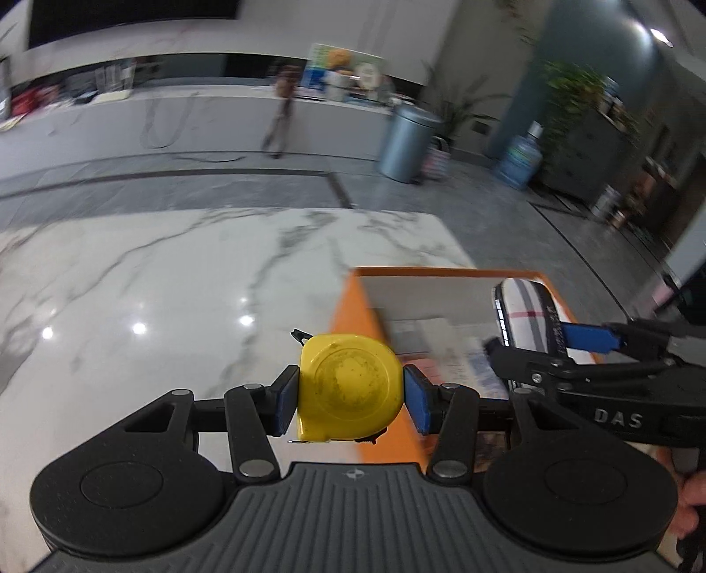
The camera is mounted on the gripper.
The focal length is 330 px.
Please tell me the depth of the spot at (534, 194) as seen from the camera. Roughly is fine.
Around 239 cm.
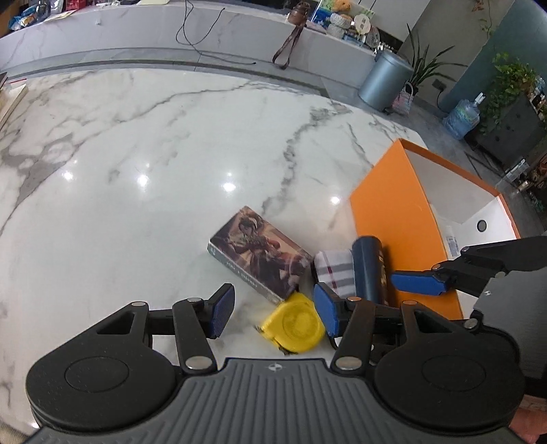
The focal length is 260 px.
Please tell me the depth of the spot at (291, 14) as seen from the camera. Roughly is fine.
Around 115 cm.
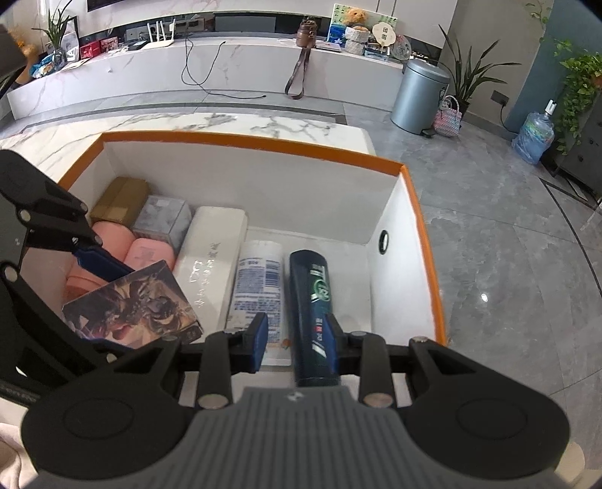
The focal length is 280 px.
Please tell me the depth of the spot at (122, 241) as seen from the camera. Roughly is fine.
Around 22 cm.
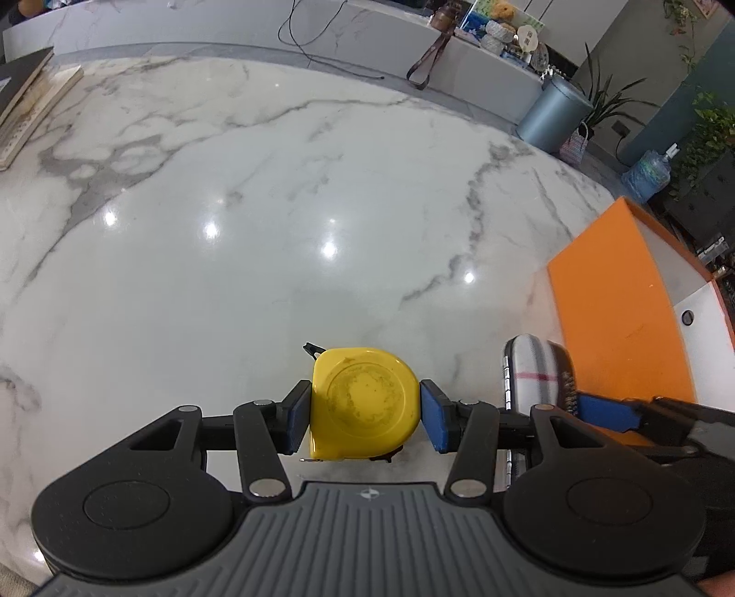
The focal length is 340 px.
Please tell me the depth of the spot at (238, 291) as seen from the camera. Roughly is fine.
Around 21 cm.
